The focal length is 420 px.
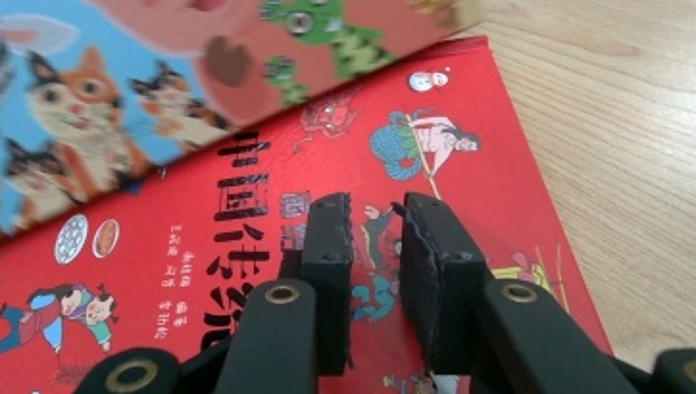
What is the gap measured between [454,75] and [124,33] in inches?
4.22

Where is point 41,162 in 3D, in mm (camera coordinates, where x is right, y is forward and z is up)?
(-94, 126, 11)

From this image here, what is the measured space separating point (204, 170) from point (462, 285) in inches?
3.89

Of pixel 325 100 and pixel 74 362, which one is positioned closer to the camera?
pixel 74 362

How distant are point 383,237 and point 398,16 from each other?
0.257 feet

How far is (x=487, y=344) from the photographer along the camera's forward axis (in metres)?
0.069

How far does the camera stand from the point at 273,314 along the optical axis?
60 mm

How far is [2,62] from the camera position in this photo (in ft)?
0.376

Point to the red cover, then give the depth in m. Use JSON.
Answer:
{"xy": [174, 262], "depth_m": 0.121}

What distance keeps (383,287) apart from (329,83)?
0.074 meters

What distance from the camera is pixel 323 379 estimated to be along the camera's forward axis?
0.327 feet

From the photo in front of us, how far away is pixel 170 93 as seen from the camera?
0.428 feet

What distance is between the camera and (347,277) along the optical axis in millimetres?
69

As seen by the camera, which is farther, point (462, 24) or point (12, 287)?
point (462, 24)

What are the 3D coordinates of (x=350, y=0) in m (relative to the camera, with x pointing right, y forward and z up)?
(0.001, 0.138, 0.064)

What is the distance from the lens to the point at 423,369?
9.9 centimetres

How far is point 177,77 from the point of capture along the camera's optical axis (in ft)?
0.426

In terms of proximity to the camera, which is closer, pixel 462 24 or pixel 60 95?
pixel 60 95
